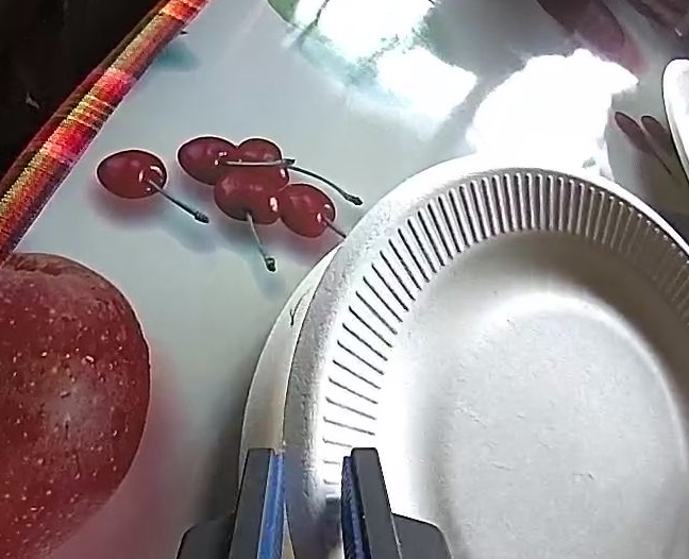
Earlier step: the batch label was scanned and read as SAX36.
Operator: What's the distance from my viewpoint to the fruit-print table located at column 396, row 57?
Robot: Approx. 250 millimetres
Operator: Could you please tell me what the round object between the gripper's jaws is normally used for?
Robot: It is normally used for serving or holding food.
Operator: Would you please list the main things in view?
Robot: White plates, fruit-print surface, plaid edging, gripper jaws
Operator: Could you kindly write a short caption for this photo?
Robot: A robot gripper reaches for the rim of a disposable plate on a colourful printed tabletop.
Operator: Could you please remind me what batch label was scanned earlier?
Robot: SAX36
